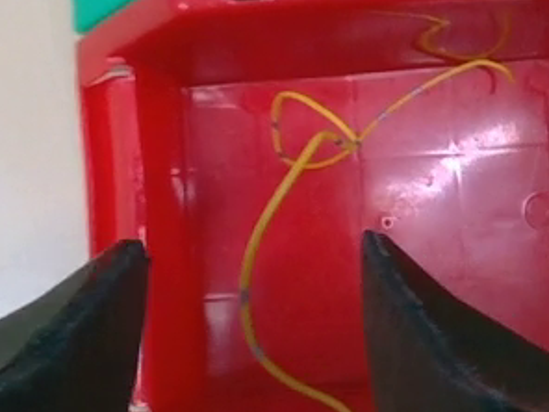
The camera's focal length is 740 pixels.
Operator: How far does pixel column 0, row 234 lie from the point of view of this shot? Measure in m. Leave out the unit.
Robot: 0.243
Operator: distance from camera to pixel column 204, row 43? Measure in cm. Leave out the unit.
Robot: 18.8
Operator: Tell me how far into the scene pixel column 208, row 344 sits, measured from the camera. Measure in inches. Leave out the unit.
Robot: 9.3
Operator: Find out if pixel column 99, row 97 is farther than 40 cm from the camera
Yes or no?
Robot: No
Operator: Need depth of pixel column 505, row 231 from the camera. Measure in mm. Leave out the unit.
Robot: 233
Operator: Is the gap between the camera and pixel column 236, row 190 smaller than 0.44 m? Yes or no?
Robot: Yes
